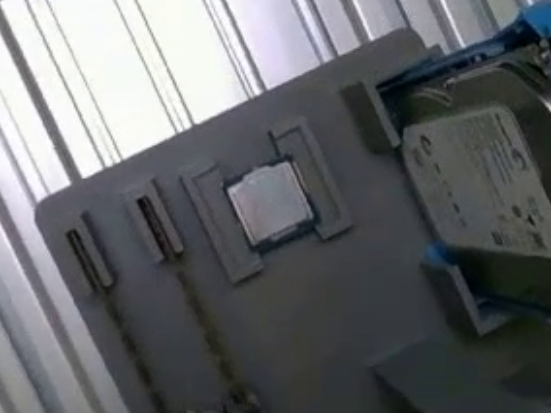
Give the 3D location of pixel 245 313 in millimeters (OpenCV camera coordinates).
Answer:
(-15, 52, 373)

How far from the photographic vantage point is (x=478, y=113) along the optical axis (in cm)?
28.5

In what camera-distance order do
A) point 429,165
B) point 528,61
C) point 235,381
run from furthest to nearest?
point 235,381 > point 429,165 > point 528,61

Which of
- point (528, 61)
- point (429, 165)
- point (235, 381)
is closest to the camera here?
point (528, 61)

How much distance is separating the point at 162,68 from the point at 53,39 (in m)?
0.06

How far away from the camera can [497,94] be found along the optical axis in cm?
26.7

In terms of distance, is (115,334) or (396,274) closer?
(115,334)

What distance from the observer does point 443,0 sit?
393 millimetres

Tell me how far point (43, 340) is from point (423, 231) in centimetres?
19.4

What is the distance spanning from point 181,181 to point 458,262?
135 millimetres

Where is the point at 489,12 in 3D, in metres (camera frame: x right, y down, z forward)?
(0.104, -0.096, 0.397)

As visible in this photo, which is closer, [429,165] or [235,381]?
[429,165]

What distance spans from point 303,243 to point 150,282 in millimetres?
76

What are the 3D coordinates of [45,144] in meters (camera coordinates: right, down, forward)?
(-0.112, -0.030, 0.364)

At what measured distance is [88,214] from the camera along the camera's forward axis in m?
0.36

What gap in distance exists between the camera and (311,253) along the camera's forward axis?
1.238 ft

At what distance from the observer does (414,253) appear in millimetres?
386

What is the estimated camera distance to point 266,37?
1.244 feet

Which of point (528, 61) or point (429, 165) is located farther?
point (429, 165)

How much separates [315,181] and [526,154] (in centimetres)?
11.9

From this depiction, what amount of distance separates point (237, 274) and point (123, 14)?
0.453 ft

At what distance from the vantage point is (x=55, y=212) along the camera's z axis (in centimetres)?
35.8

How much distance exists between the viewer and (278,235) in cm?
36.5
